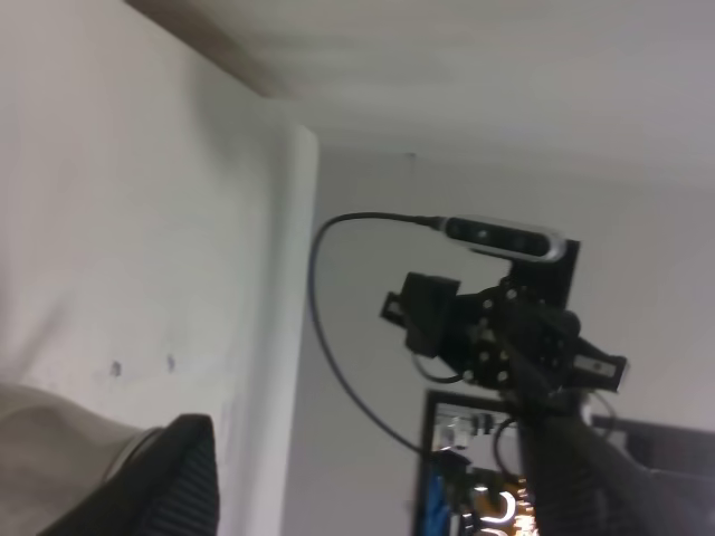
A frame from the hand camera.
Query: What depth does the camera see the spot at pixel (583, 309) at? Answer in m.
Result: Looks like 1.453 m.
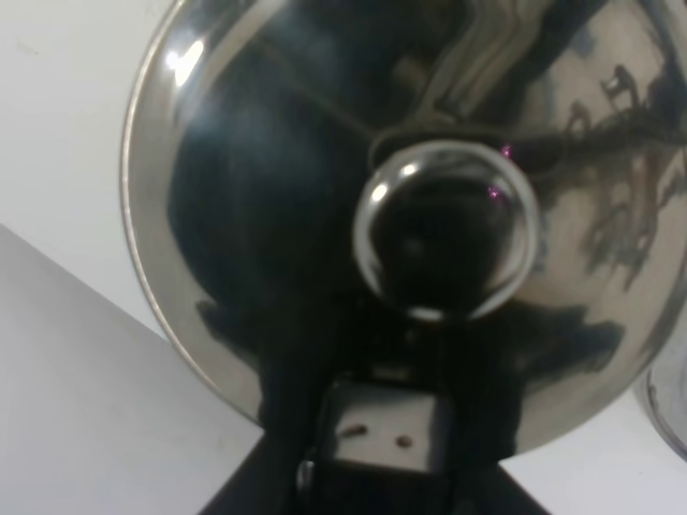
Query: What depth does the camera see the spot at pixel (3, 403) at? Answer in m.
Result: Looks like 0.365 m.
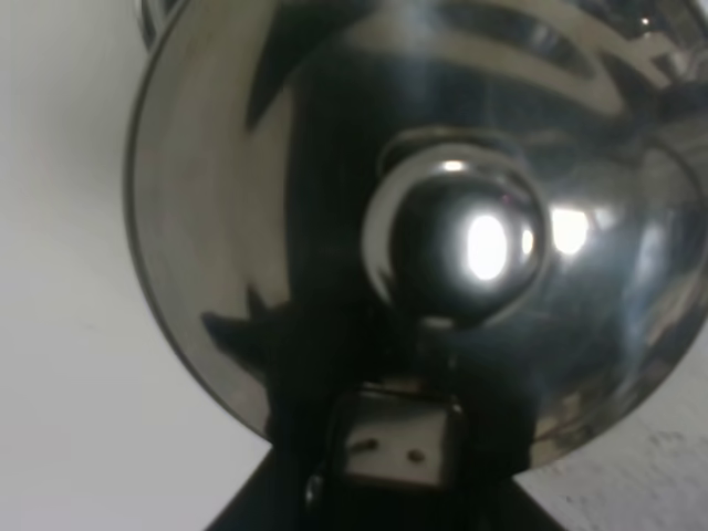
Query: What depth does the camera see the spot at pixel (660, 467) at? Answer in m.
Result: Looks like 0.206 m.
